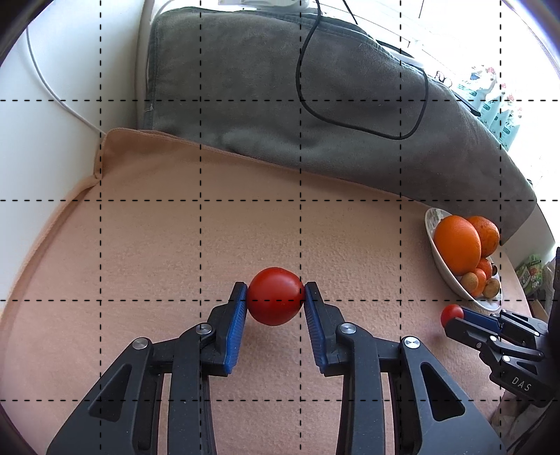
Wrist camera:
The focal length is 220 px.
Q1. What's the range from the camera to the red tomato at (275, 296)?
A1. roughly 106 mm

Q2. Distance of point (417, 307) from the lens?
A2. roughly 166 mm

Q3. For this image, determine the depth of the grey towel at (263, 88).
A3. roughly 198 mm

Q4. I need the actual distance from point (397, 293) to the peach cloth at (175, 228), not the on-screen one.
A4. roughly 208 mm

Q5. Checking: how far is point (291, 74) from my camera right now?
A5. roughly 179 mm

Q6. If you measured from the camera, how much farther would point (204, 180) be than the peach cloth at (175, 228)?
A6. roughly 50 mm

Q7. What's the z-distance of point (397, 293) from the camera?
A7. roughly 173 mm

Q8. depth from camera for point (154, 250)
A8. roughly 150 mm

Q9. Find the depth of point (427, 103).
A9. roughly 179 mm

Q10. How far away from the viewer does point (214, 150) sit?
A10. roughly 239 mm

